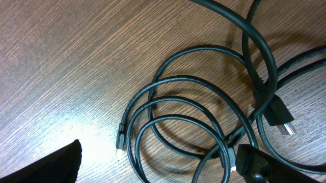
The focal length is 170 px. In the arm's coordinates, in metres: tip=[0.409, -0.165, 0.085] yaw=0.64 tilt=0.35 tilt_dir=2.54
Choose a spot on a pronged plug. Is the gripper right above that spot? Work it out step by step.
Pronged plug: at (281, 121)
Spot straight below the gripper: (170, 117)
Error right in the image ~ 0.091 m
Error up in the image ~ 0.008 m (as if seen from straight overhead; perspective puts the point's pixel below the landing spot)
Image right, in the arm's axes = (cos(yaw), sin(yaw)) = (cos(0.64), sin(0.64)) = (0.802, 0.597)
Image up, in the arm's axes = (-sin(yaw), cos(yaw)) = (-0.597, 0.802)
Move = error right * image right + error up * image up = 0.091 * (0.802, 0.597) + 0.008 * (-0.597, 0.802) = (0.068, 0.061) m
Goal = tip + move = (0.409, -0.165) + (0.068, 0.061) = (0.477, -0.104) m
Length of the move = sqrt(0.068**2 + 0.061**2) = 0.091 m
Lined up (within 0.02 m)? 0.091 >= 0.02, so no
